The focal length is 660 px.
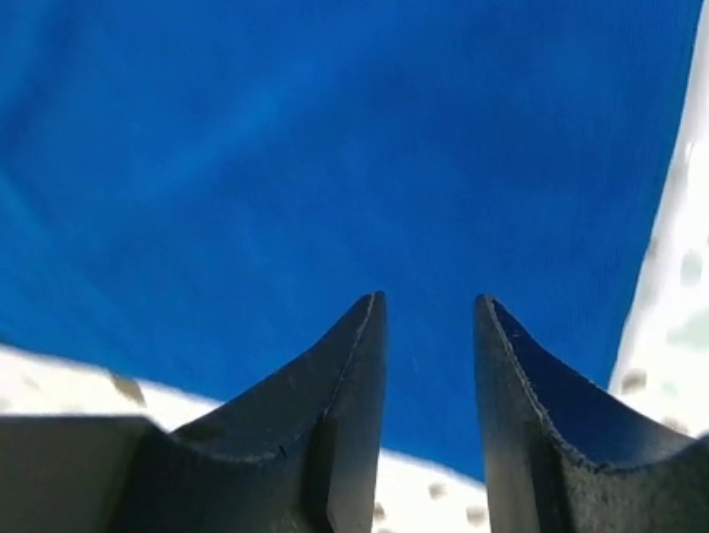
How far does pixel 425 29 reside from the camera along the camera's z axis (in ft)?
0.659

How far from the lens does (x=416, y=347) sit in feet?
0.850

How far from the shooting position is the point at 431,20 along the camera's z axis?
0.653 ft

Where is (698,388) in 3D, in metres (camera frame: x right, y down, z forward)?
(0.123, 0.044, 0.224)

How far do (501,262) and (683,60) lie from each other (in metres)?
0.088

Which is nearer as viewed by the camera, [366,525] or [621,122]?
[366,525]

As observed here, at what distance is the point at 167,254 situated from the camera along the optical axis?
28.4 cm

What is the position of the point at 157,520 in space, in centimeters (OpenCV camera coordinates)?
(-1.1, 1.5, 4.0)

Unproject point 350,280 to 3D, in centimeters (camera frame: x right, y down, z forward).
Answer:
(-0.1, 0.5, 25.6)

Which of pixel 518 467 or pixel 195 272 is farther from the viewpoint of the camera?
pixel 195 272

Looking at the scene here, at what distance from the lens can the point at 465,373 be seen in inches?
10.09

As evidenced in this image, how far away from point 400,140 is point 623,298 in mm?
94

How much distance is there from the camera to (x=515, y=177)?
21.2 centimetres

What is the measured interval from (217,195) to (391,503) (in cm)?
16.0

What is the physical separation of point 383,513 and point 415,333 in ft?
0.344

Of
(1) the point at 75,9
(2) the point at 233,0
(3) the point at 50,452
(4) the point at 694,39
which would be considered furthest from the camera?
(1) the point at 75,9

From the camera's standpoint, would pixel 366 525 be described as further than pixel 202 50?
No

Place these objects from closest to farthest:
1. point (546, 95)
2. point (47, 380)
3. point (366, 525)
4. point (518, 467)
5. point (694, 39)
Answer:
point (518, 467), point (366, 525), point (694, 39), point (546, 95), point (47, 380)

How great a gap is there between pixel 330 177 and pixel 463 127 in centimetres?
5.3

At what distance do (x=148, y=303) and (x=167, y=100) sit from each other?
0.097m

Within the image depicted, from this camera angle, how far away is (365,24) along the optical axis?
208 mm

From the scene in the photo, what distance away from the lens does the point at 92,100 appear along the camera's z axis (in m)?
0.262

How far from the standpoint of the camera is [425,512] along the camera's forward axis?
0.300 m
